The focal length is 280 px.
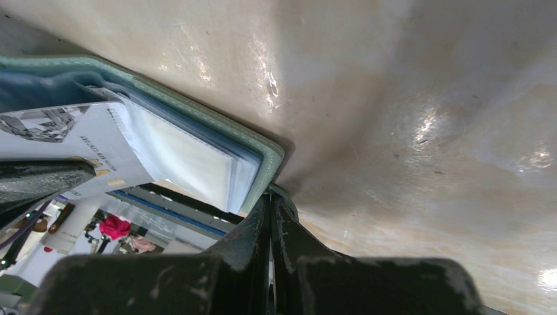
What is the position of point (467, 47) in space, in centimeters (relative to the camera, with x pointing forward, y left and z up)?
(4.7, -3.2, 1.9)

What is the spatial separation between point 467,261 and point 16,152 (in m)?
0.198

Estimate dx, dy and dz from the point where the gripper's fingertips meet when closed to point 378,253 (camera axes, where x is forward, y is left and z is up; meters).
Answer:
(0.023, -0.064, -0.037)

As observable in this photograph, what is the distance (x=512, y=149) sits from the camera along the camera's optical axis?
0.062 m

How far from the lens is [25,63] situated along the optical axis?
9.8cm

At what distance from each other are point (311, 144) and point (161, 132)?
0.193 feet

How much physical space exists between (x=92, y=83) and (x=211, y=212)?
0.186 m

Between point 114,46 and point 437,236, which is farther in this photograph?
point 437,236

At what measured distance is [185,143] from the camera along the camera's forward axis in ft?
0.360

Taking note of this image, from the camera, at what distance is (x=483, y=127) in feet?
0.197

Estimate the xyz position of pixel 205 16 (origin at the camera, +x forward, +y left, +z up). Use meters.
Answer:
(0.063, 0.016, 0.032)

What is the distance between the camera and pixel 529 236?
90mm

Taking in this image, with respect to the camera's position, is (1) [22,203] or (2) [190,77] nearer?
(2) [190,77]

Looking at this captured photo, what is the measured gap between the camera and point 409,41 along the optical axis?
50mm

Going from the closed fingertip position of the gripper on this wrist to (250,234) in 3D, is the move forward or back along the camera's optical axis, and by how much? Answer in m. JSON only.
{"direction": "back", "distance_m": 0.058}

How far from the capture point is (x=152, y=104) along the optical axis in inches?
3.89

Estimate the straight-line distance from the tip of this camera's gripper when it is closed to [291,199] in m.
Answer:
0.011

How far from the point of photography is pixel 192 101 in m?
0.096

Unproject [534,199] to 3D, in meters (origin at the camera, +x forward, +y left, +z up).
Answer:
(0.074, -0.067, -0.011)

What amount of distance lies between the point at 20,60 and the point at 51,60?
1.1 centimetres

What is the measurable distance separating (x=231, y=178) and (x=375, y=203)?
0.060 meters

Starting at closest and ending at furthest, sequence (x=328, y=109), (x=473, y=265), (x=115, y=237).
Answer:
1. (x=328, y=109)
2. (x=473, y=265)
3. (x=115, y=237)

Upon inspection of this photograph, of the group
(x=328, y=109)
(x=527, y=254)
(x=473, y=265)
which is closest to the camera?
(x=328, y=109)

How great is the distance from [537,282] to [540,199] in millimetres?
73

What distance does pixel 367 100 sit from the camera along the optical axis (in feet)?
0.218

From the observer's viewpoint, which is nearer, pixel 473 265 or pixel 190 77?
pixel 190 77

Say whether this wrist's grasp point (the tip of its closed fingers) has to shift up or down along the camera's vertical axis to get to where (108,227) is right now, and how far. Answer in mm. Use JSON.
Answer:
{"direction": "down", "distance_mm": 607}
